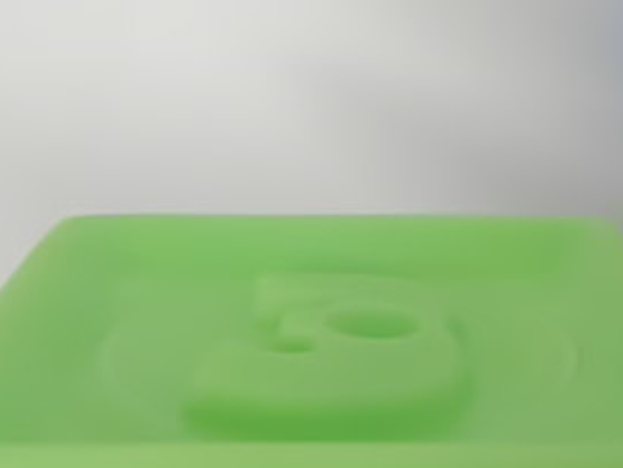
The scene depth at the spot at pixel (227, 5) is 229 mm.
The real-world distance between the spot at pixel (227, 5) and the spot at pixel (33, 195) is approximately 55 mm.
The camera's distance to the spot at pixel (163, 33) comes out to 231 mm.
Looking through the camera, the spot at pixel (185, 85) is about 233 mm away.
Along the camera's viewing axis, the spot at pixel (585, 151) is 232 mm out.
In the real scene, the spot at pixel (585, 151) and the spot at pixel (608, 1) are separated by 30 mm, point to point.
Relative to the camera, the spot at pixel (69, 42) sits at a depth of 232 mm.
